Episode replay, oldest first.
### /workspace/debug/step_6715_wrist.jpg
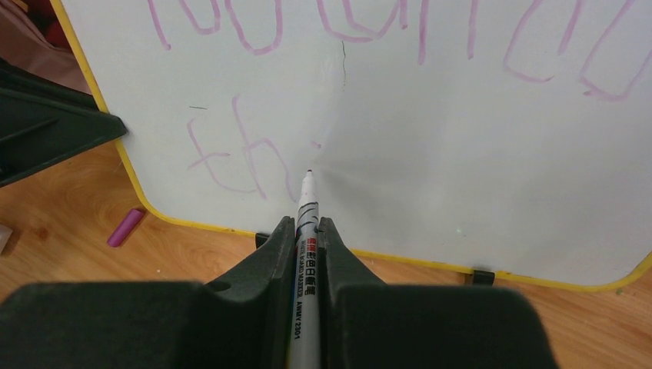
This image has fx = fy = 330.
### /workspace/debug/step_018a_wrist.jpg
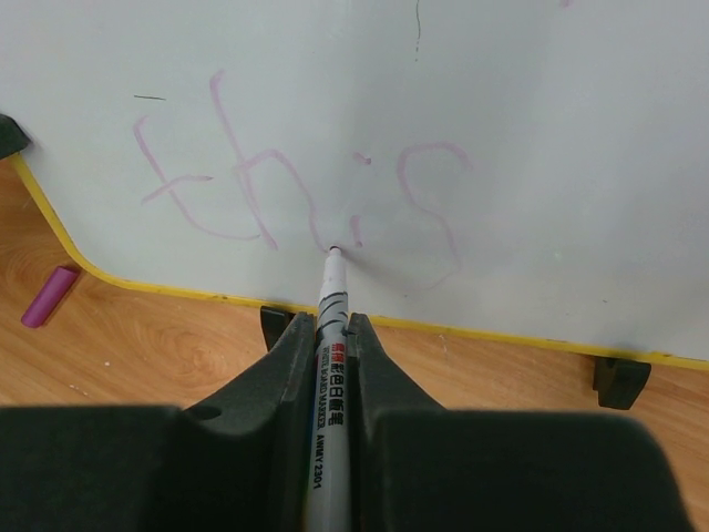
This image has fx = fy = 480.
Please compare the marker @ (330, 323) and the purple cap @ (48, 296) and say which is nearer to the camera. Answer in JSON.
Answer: {"value": "marker"}
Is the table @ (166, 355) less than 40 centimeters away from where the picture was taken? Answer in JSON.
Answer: {"value": true}
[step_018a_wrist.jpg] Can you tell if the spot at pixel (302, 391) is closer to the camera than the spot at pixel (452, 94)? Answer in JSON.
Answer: {"value": true}
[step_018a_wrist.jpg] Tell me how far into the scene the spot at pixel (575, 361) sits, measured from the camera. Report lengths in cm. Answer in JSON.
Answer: {"value_cm": 23.3}
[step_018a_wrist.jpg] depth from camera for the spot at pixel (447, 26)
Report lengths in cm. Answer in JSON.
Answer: {"value_cm": 12.5}
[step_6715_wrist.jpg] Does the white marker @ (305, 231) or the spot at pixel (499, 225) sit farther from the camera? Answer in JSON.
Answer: {"value": "spot at pixel (499, 225)"}
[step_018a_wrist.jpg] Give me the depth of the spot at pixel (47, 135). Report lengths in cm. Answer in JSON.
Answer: {"value_cm": 18.3}
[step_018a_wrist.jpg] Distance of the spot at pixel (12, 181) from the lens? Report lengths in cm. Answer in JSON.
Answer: {"value_cm": 30.5}
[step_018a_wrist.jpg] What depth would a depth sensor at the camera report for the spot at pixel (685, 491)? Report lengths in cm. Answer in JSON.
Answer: {"value_cm": 21.8}
